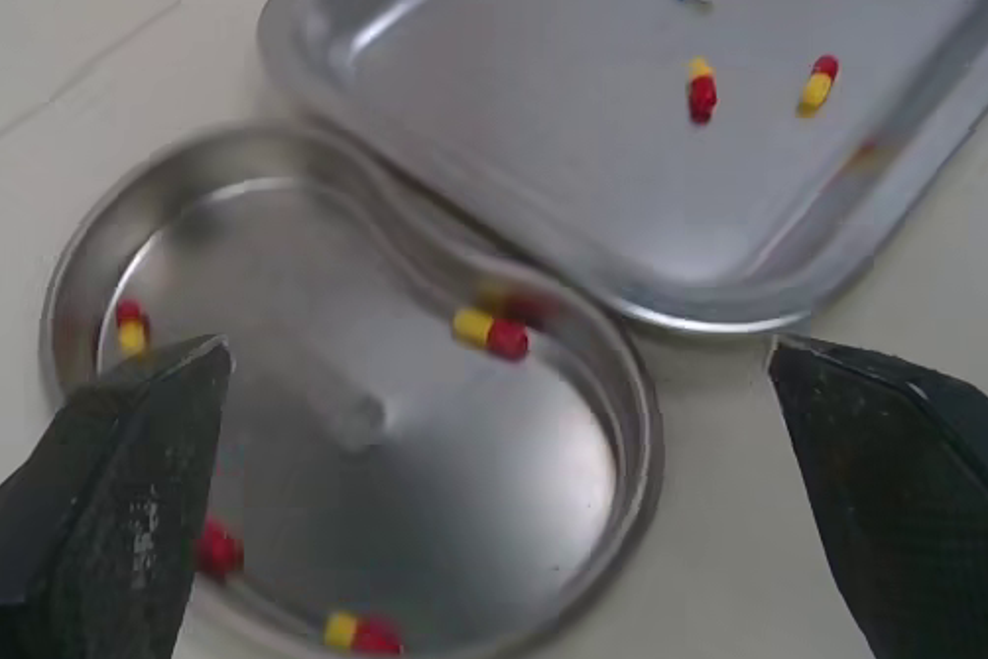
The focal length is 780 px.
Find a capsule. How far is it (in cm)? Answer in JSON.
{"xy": [504, 337], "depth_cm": 21.0}
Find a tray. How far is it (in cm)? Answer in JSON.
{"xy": [518, 75], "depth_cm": 26.4}
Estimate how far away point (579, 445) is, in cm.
19.7
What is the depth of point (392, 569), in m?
0.19
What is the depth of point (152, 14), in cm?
32.8
